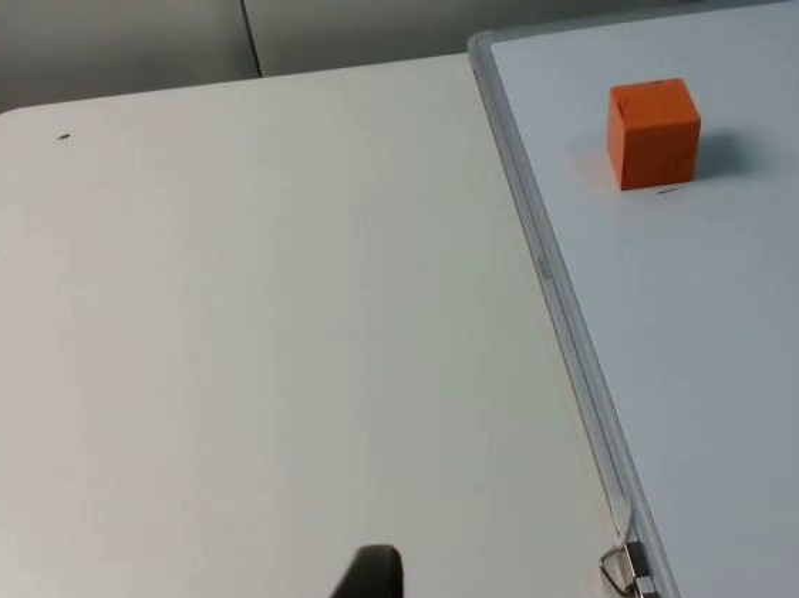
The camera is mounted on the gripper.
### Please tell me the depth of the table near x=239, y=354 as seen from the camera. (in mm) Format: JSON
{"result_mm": 538}

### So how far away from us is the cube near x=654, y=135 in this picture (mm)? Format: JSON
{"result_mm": 569}

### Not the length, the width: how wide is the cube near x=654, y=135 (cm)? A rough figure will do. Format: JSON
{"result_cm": 6}

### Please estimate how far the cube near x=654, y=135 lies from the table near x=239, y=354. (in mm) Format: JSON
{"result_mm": 301}

